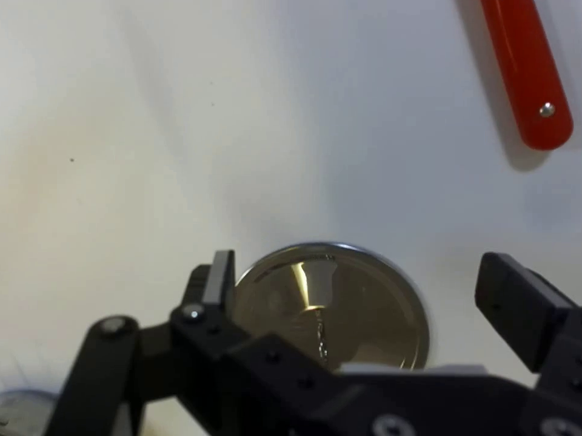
What distance is the spot at pixel (404, 39) from the camera at? Answer in inches. Reply in plain English.
=> Looks like 7.2 in.
What distance is the spot at pixel (347, 50) from the camera at? Answer in inches. Reply in plain English.
=> Looks like 7.3 in.
What distance is the spot at pixel (249, 254) from the camera at? Answer in inches. Reply in plain English.
=> Looks like 8.5 in.
What distance is the spot at pixel (379, 389) from the camera at? Answer in inches. Reply in plain English.
=> Looks like 3.3 in.
